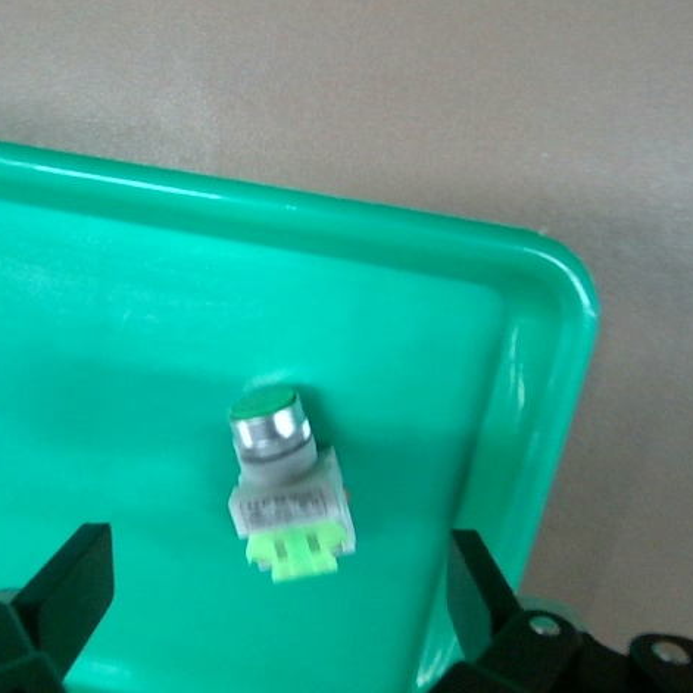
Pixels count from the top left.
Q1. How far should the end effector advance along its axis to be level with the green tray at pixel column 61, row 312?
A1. 0.054 metres.

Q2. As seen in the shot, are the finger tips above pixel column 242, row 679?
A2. Yes.

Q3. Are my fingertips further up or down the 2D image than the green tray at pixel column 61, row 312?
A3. Down.

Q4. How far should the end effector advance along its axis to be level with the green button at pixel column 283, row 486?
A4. 0.032 metres.

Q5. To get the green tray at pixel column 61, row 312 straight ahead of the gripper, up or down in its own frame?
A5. Up.

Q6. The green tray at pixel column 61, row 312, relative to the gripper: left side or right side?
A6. Left.

